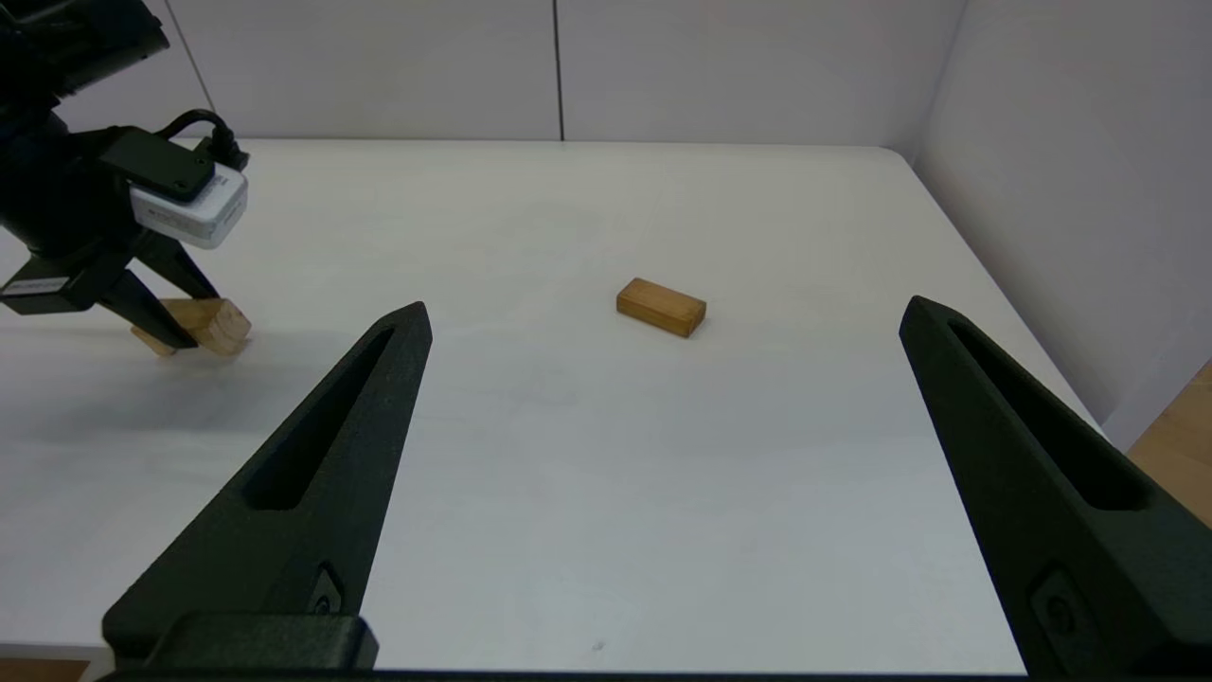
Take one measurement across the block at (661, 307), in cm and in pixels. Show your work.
Physical size ~ 6.3 cm
Opposite edges: (619, 292), (700, 321)
Apparent size = sqrt((700 - 619)**2 + (321 - 292)**2) = 86 px
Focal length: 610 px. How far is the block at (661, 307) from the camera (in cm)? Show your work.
Distance = focal length * physical size / apparent size = 610 * 6.3 / 86 = 44.7 cm
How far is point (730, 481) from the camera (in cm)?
33.1
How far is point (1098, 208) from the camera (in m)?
0.40
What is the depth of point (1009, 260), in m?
0.50
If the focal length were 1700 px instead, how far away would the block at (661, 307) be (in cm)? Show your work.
Distance = focal length * physical size / apparent size = 1700 * 6.3 / 86 = 124.5 cm
